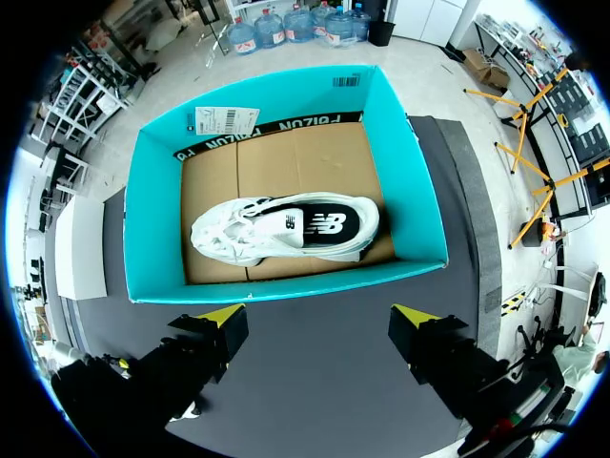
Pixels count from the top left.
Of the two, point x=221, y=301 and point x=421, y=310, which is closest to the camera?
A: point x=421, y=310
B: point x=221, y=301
B
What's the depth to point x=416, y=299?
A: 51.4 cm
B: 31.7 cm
B
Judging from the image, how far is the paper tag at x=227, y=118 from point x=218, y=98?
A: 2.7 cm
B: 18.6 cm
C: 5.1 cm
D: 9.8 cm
C
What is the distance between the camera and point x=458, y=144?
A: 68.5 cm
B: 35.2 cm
B
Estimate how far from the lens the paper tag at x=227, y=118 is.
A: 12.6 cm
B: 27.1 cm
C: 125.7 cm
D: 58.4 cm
B
